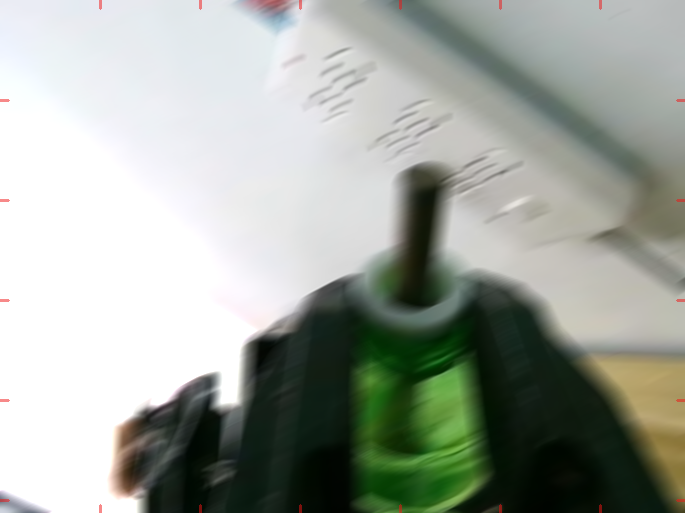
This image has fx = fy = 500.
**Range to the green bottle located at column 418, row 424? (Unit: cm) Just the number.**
10.1

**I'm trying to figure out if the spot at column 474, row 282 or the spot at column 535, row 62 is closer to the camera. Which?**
spot at column 474, row 282

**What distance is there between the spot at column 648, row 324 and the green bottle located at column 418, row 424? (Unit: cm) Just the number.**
32.3

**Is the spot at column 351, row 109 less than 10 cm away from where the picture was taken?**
No

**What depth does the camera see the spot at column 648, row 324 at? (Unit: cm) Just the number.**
34.9

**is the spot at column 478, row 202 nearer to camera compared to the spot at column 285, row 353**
No

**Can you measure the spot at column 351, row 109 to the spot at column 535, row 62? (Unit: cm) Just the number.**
8.8

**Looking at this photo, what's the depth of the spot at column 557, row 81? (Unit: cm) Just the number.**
20.8

